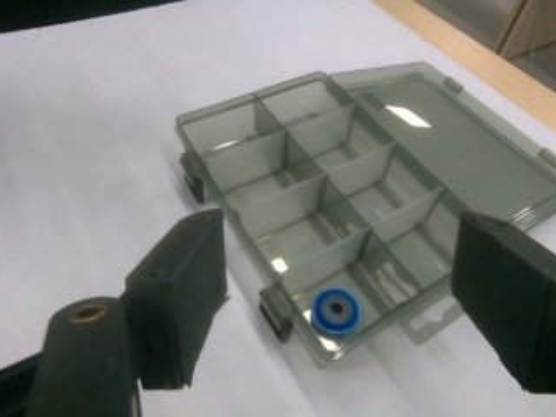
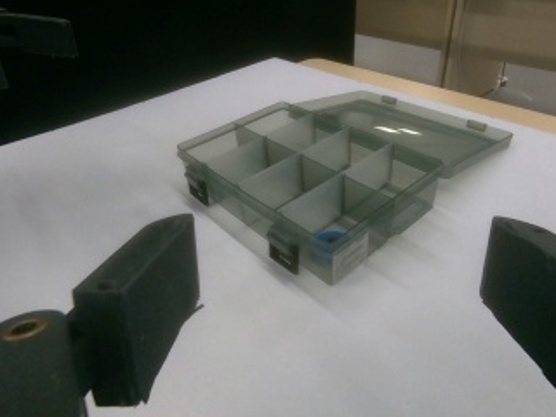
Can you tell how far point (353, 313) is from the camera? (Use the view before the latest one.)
about 226 mm
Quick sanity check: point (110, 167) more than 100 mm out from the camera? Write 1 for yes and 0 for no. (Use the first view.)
1
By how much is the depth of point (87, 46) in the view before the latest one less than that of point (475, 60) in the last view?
1447 mm
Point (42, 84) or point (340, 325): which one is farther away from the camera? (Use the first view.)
point (42, 84)
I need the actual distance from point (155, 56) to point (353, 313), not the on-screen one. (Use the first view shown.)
about 328 mm
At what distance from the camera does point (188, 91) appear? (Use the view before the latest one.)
about 366 mm
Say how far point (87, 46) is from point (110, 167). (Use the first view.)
about 181 mm
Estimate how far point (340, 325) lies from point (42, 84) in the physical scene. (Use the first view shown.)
about 344 mm
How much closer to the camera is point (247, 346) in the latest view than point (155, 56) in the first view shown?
173 mm
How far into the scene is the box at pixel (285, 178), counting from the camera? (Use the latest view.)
about 318 mm
